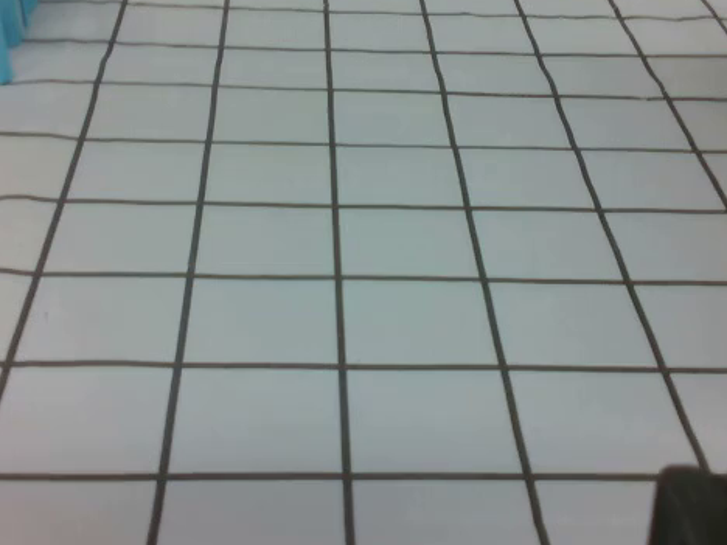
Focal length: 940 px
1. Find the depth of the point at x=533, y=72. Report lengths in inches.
16 inches
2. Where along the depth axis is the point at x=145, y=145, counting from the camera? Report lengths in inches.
14 inches
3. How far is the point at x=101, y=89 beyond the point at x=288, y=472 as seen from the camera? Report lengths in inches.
5 inches
